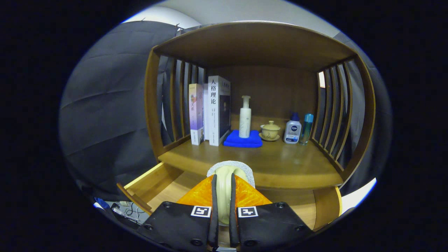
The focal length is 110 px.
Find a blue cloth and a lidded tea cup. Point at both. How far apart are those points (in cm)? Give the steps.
Blue cloth: pixel (243, 140), depth: about 38.8 cm
Lidded tea cup: pixel (270, 131), depth: about 40.9 cm
Offset in the image plane: about 11.1 cm
Depth offset = 40.9 - 38.8 = 2.1 cm
Distance = sqrt(offset in the image plane^2 + depth offset^2) = sqrt(11.1^2 + 2.1^2) = 11.3 cm
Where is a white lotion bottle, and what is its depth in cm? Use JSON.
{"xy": [292, 130], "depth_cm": 38.3}
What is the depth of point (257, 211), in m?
0.057
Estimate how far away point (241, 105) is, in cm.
51.2
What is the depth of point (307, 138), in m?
0.376
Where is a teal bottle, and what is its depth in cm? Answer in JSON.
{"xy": [306, 127], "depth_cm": 36.5}
